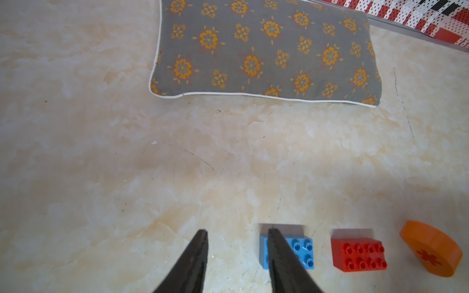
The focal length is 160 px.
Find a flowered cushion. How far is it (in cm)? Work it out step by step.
Location: (281, 49)
Endpoints: (157, 45), (374, 54)
Size in the image = √((374 - 157)² + (54 - 45)²) = 217 px
True size ≈ 33.2 cm
Depth = focal length · true size / size in the image = 160 · 33.2 / 217 = 24.5 cm
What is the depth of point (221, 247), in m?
0.204
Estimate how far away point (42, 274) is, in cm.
16.9
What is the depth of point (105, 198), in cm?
19.5
